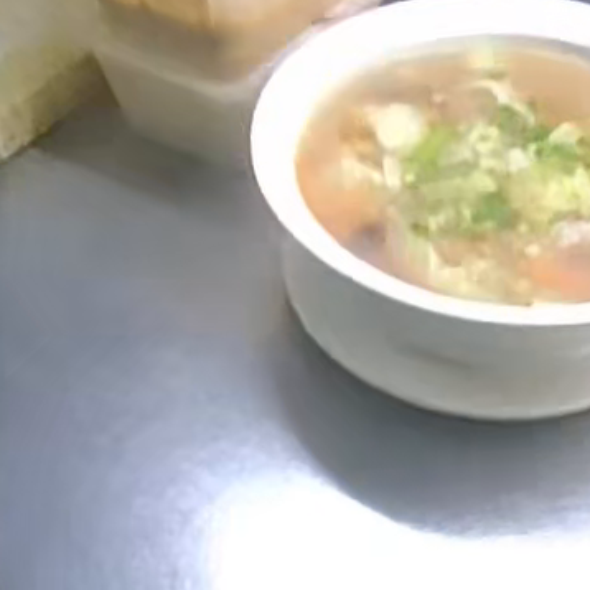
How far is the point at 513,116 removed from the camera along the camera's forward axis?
51.3 centimetres

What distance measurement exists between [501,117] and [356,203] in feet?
0.312

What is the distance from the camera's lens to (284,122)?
1.592 ft

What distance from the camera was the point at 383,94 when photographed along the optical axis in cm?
52.2

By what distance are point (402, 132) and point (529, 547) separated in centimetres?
24.6

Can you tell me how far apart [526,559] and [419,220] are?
0.749ft

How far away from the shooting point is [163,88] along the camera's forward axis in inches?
22.50

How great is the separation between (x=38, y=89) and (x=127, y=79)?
0.175ft

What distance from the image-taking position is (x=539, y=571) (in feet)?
1.918

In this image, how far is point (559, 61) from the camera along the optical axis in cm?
53.5

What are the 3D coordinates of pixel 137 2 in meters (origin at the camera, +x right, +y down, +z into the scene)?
(-0.076, -0.144, 0.535)

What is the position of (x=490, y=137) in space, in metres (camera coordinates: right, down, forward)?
(0.093, -0.075, 0.503)

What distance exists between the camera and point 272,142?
1.557ft

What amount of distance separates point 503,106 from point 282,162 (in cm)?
12.2

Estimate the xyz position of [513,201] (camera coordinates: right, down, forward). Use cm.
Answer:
(9.8, -4.2, 47.4)

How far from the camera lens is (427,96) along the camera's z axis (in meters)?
0.523

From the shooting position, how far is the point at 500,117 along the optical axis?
513 mm
